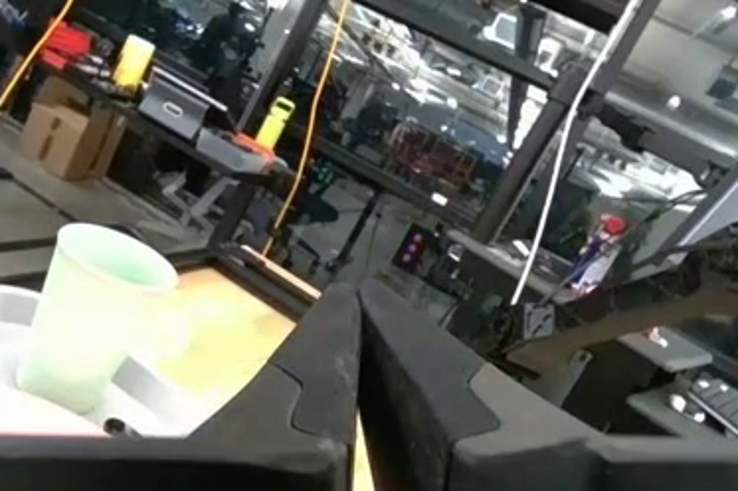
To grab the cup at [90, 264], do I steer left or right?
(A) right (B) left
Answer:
B
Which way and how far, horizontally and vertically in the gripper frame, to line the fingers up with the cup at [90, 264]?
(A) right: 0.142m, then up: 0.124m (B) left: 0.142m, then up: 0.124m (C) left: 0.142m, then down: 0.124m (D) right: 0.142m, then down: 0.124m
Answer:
C
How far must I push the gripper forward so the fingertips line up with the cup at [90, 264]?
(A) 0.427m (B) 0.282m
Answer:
B
